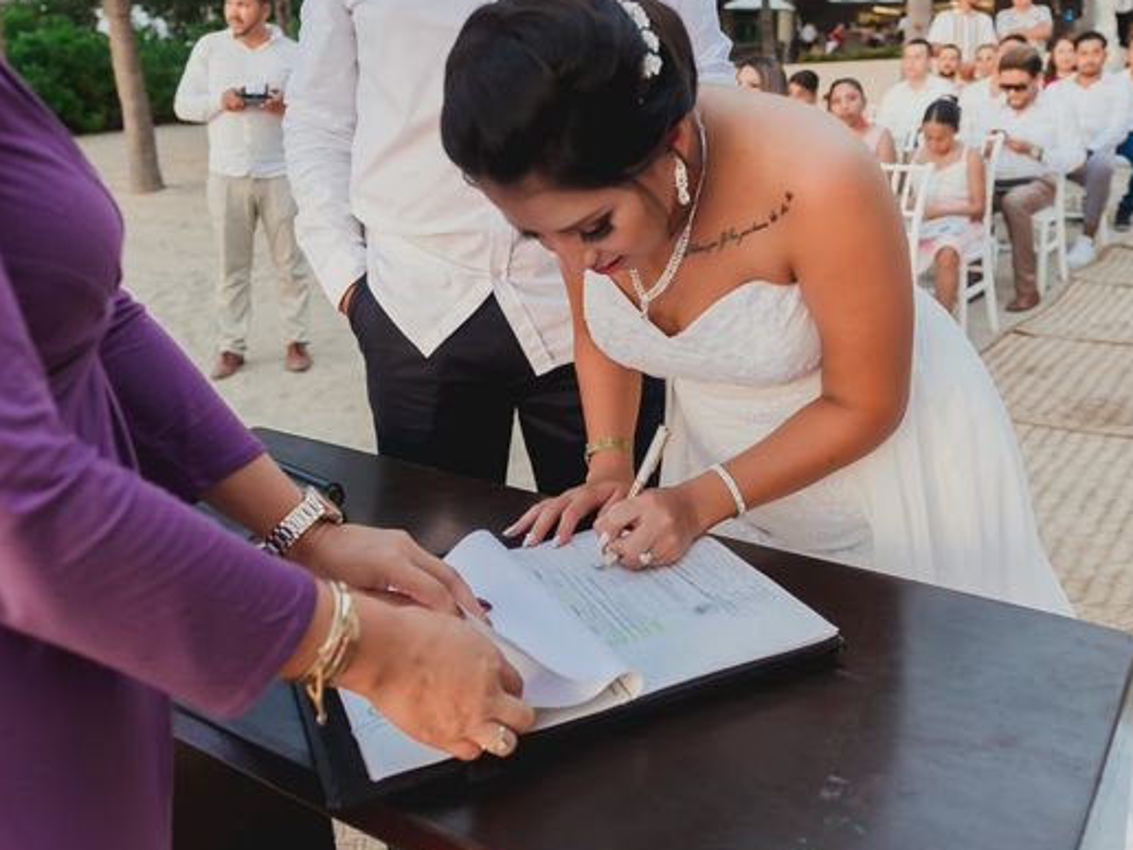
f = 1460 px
Input: How long is the white document paper located at (604, 629), measured along its longest visible side? Measure in m.
Output: 0.41 metres
Input: How long is the dark clipboard, measured along its longest visible side? Measure in m.
Output: 0.43 metres
Input: the white document paper located at (604, 629) vs the dark trousers located at (475, 398), which is further away
Output: the dark trousers
